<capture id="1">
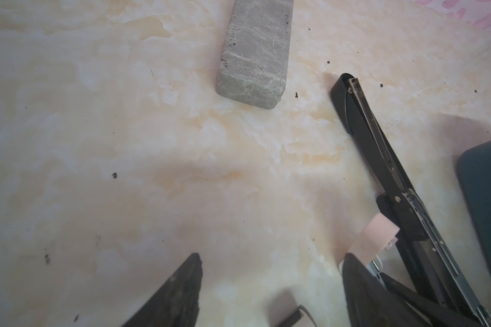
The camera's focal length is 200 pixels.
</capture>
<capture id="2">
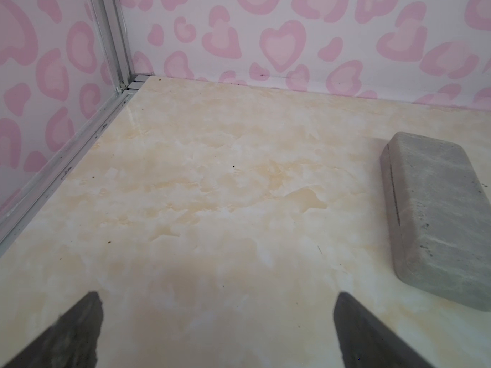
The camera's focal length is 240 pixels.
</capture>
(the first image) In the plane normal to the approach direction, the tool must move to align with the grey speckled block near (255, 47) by 1.2 centimeters to the left and 8.7 centimeters up.
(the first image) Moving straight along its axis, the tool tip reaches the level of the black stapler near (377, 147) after 12.9 centimeters.
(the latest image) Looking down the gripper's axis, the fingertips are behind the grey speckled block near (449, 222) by 8.9 centimeters.
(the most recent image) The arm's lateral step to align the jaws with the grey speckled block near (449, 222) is 18.9 centimeters to the right.
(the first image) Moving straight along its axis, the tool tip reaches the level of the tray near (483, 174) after 14.3 centimeters.
